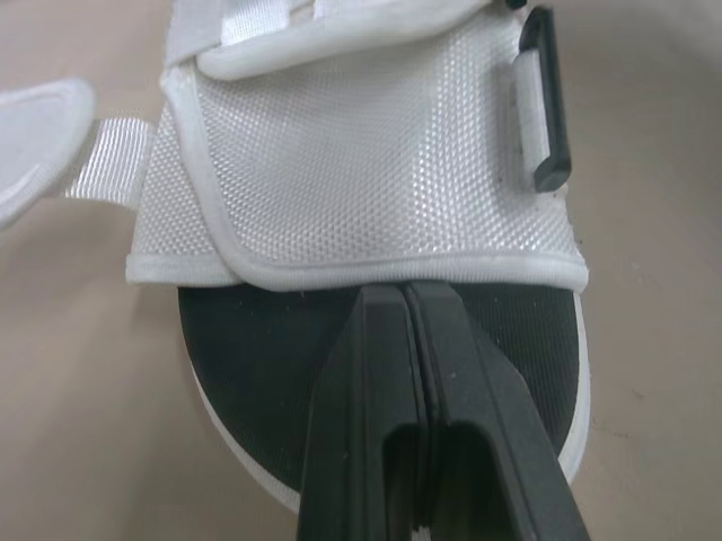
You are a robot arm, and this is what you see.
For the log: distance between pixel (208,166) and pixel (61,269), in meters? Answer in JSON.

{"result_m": 0.060}

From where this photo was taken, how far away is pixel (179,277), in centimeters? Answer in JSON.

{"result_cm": 11.0}

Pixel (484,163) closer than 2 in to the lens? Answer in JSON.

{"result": false}

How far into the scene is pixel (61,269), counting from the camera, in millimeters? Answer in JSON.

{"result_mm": 133}

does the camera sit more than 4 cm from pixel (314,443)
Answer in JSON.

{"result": true}

